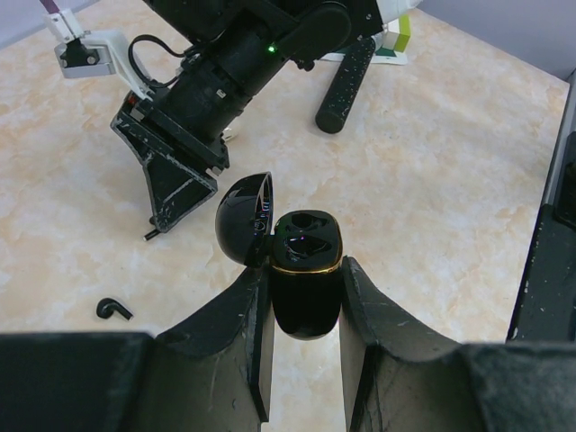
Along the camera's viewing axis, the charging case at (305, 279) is 4 inches out.
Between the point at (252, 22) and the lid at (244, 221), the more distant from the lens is the point at (252, 22).
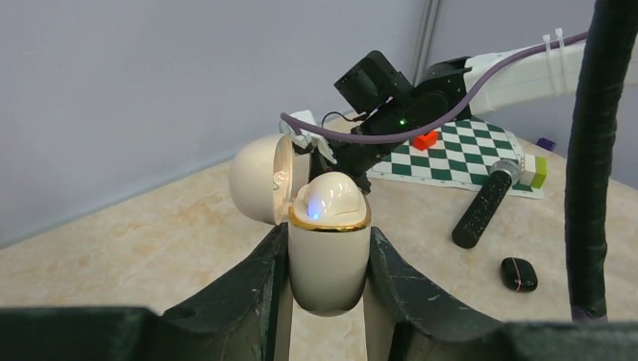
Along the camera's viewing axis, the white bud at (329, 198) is 4 inches out.
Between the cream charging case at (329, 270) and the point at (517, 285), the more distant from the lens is the point at (517, 285).
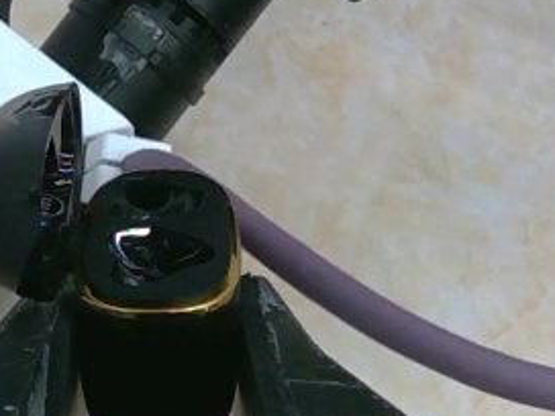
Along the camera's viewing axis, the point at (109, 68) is 12 inches out.
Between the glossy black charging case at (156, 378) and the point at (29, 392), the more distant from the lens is the glossy black charging case at (156, 378).
